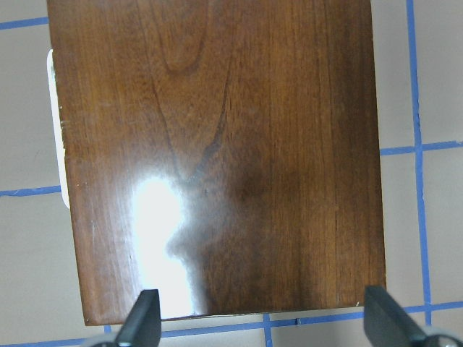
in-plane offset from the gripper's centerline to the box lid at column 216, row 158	0.027m left / 0.057m up
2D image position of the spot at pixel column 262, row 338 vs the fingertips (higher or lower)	lower
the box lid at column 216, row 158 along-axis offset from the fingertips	0.125m
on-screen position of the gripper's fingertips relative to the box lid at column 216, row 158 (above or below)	below
